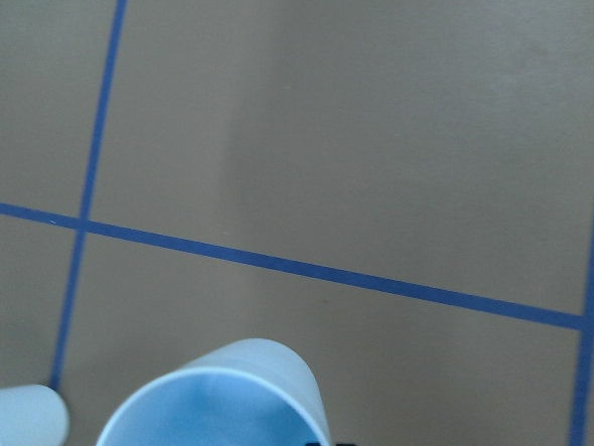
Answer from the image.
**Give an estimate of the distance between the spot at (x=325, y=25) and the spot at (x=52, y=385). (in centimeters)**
36.5 cm

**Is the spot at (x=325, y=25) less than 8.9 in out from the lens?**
No

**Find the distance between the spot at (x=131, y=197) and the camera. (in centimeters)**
38.1 cm

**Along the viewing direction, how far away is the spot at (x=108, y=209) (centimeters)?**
38.4 cm

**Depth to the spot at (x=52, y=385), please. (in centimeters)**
38.1 cm

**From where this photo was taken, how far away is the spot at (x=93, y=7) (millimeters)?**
405 mm

